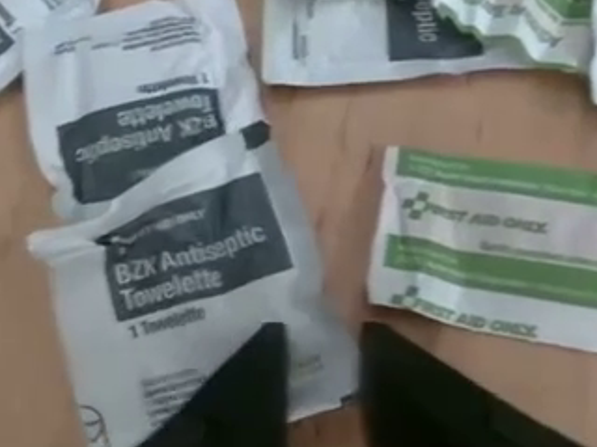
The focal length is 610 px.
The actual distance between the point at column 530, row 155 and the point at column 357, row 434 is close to 6.3 cm.
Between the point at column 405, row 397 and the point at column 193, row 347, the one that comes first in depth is the point at column 405, row 397.
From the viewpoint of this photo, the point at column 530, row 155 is 12.0 cm away.
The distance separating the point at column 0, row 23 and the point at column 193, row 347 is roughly 9.1 cm.
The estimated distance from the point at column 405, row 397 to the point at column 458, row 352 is 3.5 cm.
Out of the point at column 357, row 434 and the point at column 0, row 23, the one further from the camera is the point at column 0, row 23.
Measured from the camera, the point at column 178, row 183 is 12.2 cm away.
